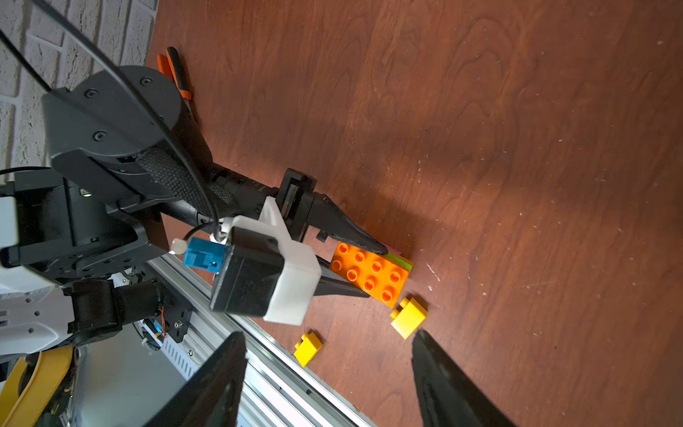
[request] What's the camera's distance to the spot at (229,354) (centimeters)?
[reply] The distance from the camera to the spot at (229,354) is 8.2 cm.
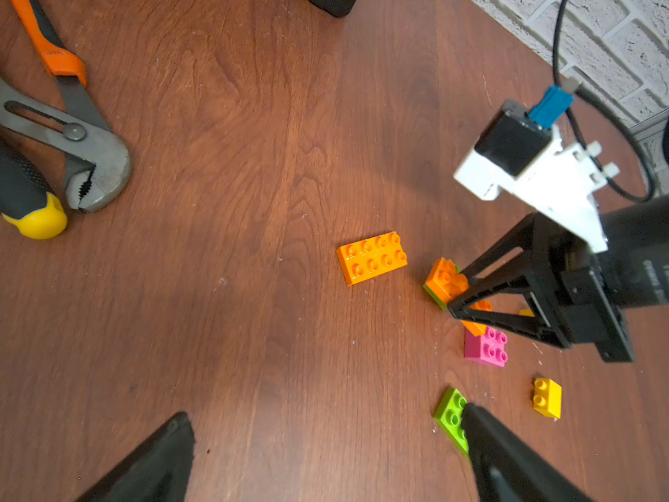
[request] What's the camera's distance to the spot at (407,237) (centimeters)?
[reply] The distance from the camera to the spot at (407,237) is 28.6 cm.
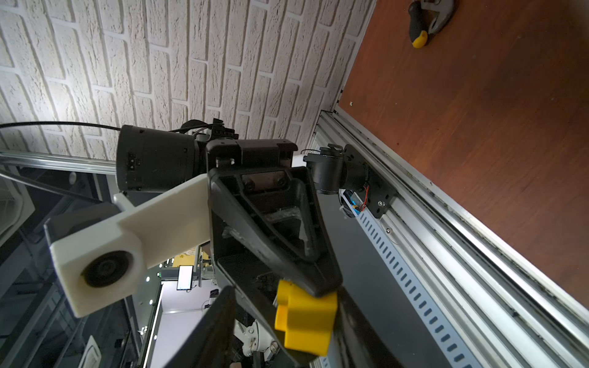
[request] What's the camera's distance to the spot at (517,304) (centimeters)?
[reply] The distance from the camera to the spot at (517,304) is 22.9 cm.
